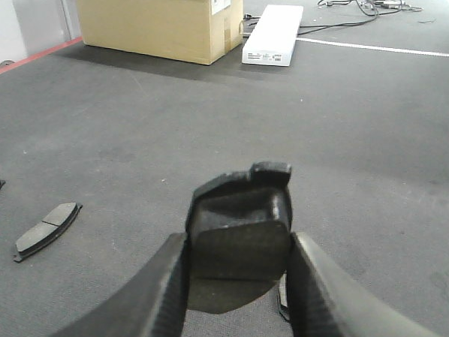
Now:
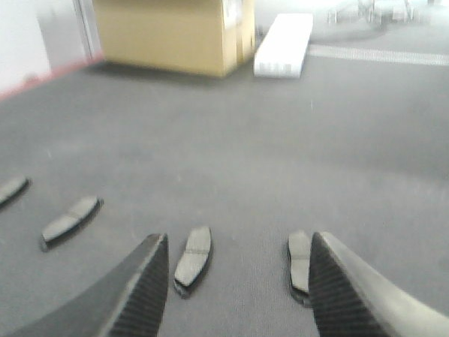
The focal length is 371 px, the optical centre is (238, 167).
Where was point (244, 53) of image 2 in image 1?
[232, 39]
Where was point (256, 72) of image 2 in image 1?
[244, 60]
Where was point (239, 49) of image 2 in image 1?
[227, 36]
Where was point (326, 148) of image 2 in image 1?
[316, 148]
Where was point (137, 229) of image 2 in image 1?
[118, 238]
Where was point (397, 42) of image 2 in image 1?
[389, 29]
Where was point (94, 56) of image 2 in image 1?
[73, 39]
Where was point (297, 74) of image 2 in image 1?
[287, 62]
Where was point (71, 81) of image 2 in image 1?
[49, 66]
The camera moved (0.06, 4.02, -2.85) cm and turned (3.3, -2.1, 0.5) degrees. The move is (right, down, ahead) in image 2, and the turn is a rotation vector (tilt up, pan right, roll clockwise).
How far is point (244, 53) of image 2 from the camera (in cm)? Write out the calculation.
Match in image 1: (232, 39)
Lens distortion: small
Corrected for the turn = (232, 39) rotated by (-3.3, 2.1, -0.5) degrees = (245, 62)
Shift in y = 62 − 53 = 9 px, too small to triangulate
Depth by eye ≈ 124.0 cm
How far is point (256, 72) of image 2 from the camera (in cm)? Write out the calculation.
Match in image 1: (244, 60)
Lens distortion: small
Corrected for the turn = (244, 60) rotated by (-3.3, 2.1, -0.5) degrees = (257, 83)
Shift in y = 83 − 72 = 11 px
Pixels from centre = 83 − 167 = -84 px
Depth = (focal length × move down − pixels from centre × move ahead) ÷ shift = (371 × 4.02 − (-84) × (-2.85)) ÷ 11 = (1491.42 − 239.4) ÷ 11 = 1252.02 ÷ 11 = 113.8 cm
